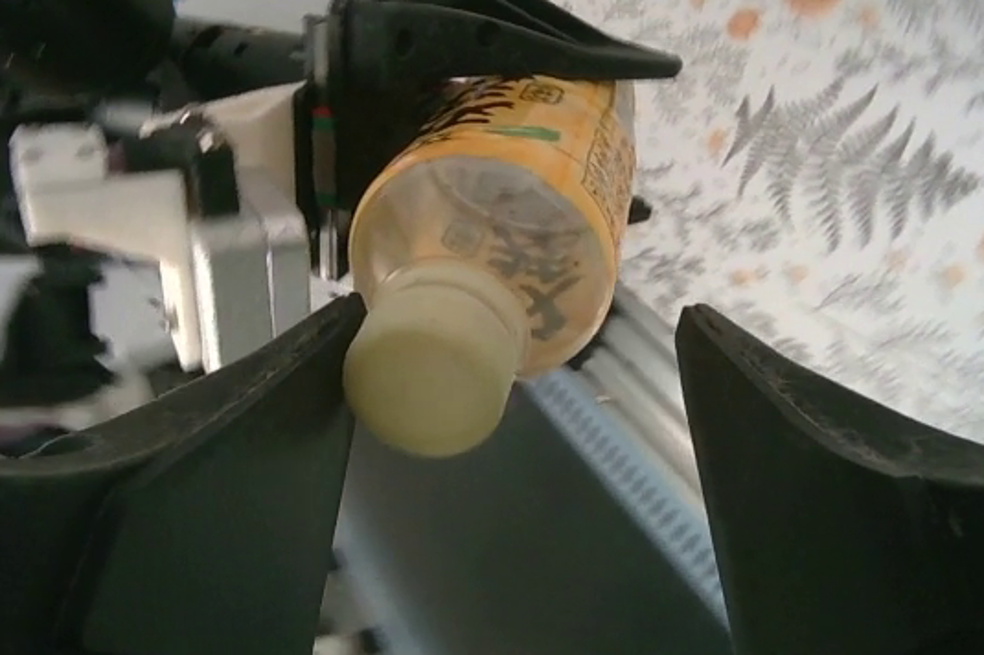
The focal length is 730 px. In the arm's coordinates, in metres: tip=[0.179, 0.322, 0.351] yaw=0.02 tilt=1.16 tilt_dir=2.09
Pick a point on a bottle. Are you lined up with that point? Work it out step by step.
Bottle: pixel (486, 232)
Spot straight below the gripper: (576, 311)
Offset right in the picture ≈ -0.011 m
Offset up in the picture ≈ 0.017 m
Picture right, in the arm's axes = (cos(yaw), sin(yaw)) = (cos(0.02), sin(0.02)) = (1.000, 0.020)
Picture up, in the arm's axes = (-sin(yaw), cos(yaw)) = (-0.020, 1.000)
Move = offset right × picture right + offset up × picture up = -0.011 × (1.000, 0.020) + 0.017 × (-0.020, 1.000) = (-0.011, 0.017) m
New position = tip + move = (0.179, 0.322) + (-0.011, 0.017) = (0.168, 0.339) m
Length of the move = √((-0.011)² + 0.017²) = 0.02025 m
Lined up (within 0.02 m)? 0.02025 ≥ 0.02, so no
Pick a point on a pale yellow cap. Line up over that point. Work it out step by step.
Pale yellow cap: pixel (434, 357)
Spot straight below the gripper: (576, 311)
Offset right in the picture ≈ 0.010 m (measured parallel to the ground, though from here the point appears left of the landing spot)
Offset up in the picture ≈ -0.006 m
Picture right, in the arm's axes = (cos(yaw), sin(yaw)) = (cos(0.02), sin(0.02)) = (1.000, 0.020)
Picture up, in the arm's axes = (-sin(yaw), cos(yaw)) = (-0.020, 1.000)
Move = offset right × picture right + offset up × picture up = 0.010 × (1.000, 0.020) + (-0.006) × (-0.020, 1.000) = (0.010, -0.006) m
New position = tip + move = (0.179, 0.322) + (0.010, -0.006) = (0.189, 0.316) m
Length of the move = √(0.010² + (-0.006)²) = 0.012 m
Already lined up (within 0.02 m)? 0.012 < 0.02, so yes
